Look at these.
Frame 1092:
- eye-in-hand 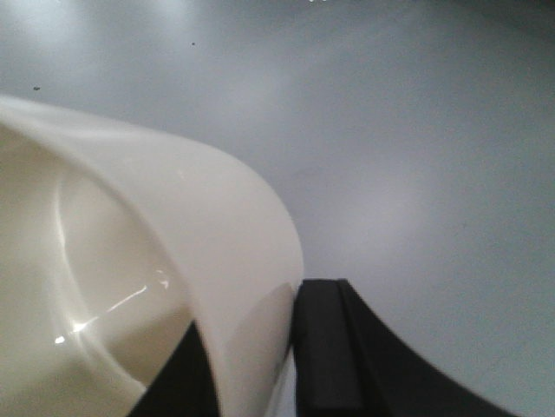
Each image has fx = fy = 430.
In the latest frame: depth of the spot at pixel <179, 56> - 6.5 feet
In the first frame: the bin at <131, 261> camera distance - 0.5 feet
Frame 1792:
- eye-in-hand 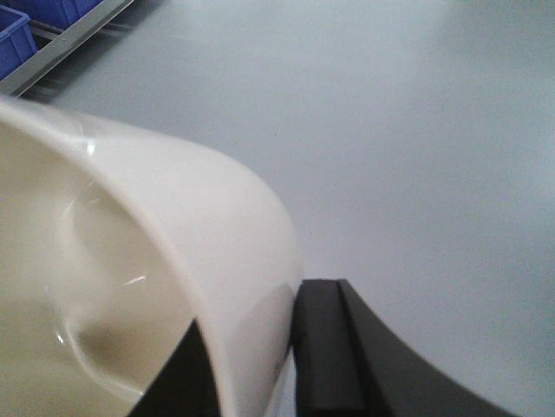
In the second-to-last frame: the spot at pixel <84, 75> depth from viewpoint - 6.4 feet
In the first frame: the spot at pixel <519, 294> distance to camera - 3.5 feet
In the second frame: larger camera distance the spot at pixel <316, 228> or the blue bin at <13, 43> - the blue bin at <13, 43>
